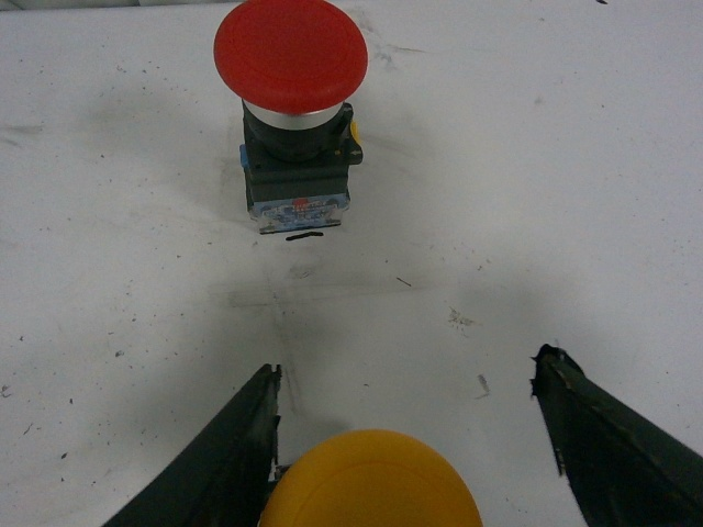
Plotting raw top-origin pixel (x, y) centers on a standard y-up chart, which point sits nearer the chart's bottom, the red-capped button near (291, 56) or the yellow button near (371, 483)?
The red-capped button
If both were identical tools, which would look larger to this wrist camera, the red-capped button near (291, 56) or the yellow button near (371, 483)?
The yellow button
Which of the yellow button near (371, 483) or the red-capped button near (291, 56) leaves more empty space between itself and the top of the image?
The yellow button
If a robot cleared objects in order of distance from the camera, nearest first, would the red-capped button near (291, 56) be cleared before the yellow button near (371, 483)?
No
